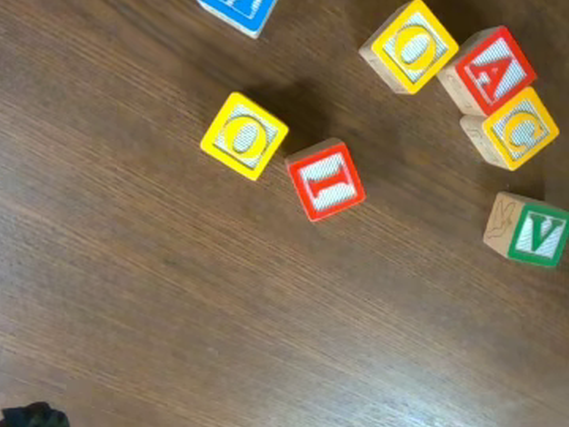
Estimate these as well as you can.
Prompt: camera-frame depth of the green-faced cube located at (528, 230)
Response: Approximately 26.3 cm

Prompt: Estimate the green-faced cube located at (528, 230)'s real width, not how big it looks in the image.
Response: Approximately 3.9 cm

